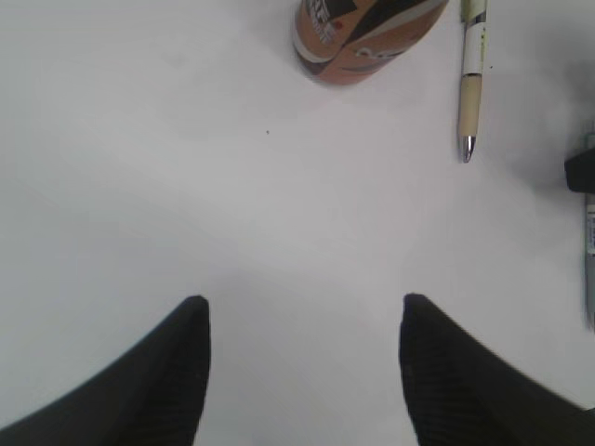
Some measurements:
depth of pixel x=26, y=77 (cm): 23.3
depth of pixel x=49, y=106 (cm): 23.5
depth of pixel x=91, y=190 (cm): 24.0
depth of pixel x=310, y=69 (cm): 25.3
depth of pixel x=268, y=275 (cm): 26.3
